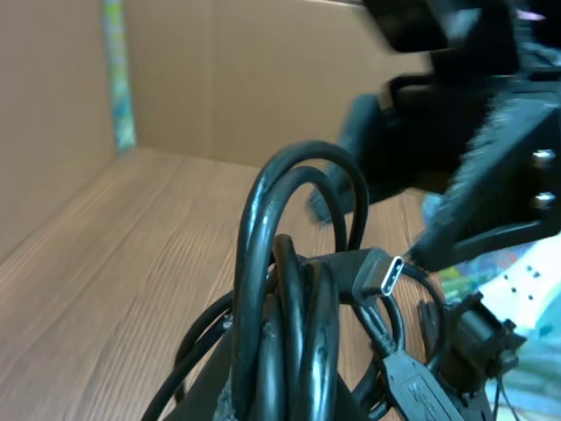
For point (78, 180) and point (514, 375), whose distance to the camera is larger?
point (514, 375)

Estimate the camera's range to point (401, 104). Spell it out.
twenty-two centimetres

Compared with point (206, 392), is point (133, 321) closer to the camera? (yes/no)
no

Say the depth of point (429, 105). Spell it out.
twenty centimetres

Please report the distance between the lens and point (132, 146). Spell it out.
one hundred six centimetres

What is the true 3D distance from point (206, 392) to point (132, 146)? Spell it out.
one hundred nine centimetres

